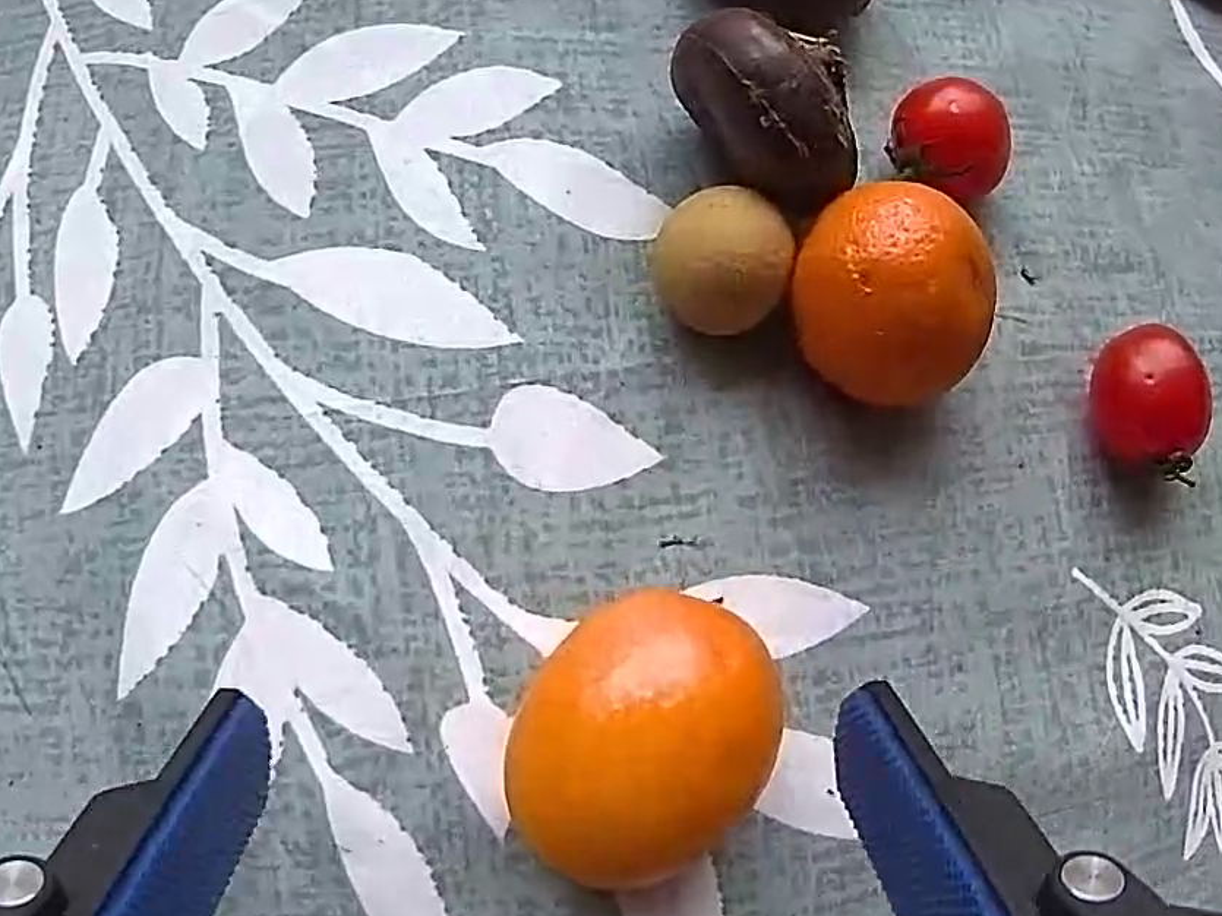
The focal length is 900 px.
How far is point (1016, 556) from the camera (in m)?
0.157
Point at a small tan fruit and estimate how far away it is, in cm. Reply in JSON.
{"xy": [723, 258], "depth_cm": 14.7}
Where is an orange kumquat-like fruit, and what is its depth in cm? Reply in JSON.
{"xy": [643, 738], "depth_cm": 11.2}
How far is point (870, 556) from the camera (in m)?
0.155
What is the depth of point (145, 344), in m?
0.152
